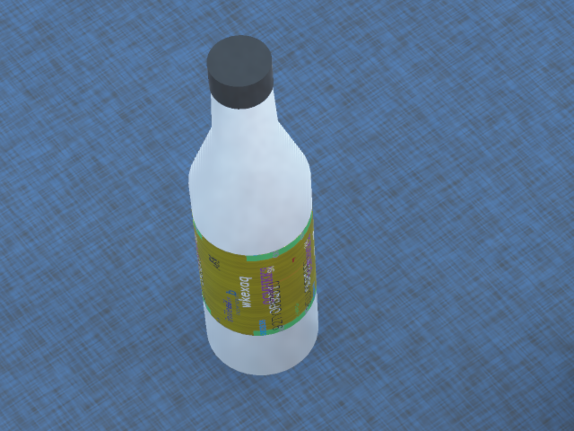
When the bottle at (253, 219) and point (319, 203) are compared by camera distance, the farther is point (319, 203).
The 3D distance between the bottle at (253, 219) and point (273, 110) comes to 6.1 centimeters.
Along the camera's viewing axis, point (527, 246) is 131.7 centimeters out.
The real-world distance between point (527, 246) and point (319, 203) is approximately 11.8 centimeters.
